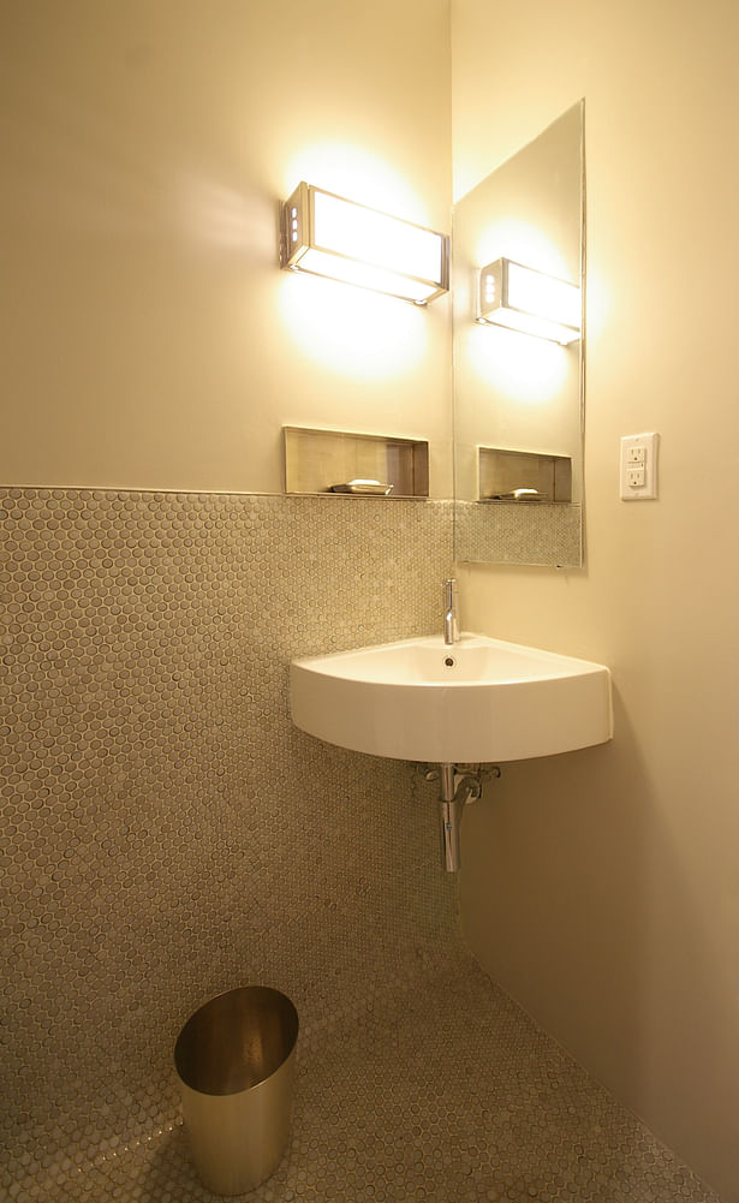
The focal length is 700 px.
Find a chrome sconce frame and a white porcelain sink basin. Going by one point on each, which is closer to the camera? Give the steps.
Chrome sconce frame: at (362, 246), depth: about 122.7 cm
White porcelain sink basin: at (452, 702), depth: about 101.7 cm
Depths: 101.7 < 122.7
Closer: white porcelain sink basin
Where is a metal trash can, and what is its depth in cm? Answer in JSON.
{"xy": [237, 1087], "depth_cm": 115.3}
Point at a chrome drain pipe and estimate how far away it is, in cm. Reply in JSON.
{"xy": [456, 810], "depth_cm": 128.7}
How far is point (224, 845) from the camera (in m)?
1.207
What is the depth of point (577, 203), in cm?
115.1
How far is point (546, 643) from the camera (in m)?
1.257
